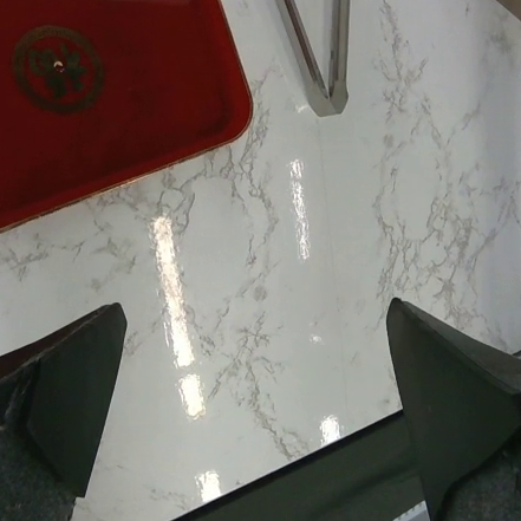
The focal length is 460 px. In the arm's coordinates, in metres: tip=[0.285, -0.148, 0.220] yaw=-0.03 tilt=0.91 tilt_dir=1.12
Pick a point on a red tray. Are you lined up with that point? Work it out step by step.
Red tray: pixel (27, 99)
Going straight down, the gripper lands at: (120, 263)
Offset right in the image ≈ -0.058 m
Offset up in the image ≈ 0.108 m
Image right, in the arm's axes = (cos(yaw), sin(yaw)) = (cos(-0.03), sin(-0.03)) = (1.000, -0.030)
Image up, in the arm's axes = (-sin(yaw), cos(yaw)) = (0.030, 1.000)
Move = offset right × image right + offset up × image up = -0.058 × (1.000, -0.030) + 0.108 × (0.030, 1.000) = (-0.055, 0.110) m
New position = tip + move = (0.285, -0.148) + (-0.055, 0.110) = (0.230, -0.038) m
Distance to move = √((-0.055)² + 0.110²) = 0.123 m
Lined up (within 0.02 m)? 0.123 ≥ 0.02, so no
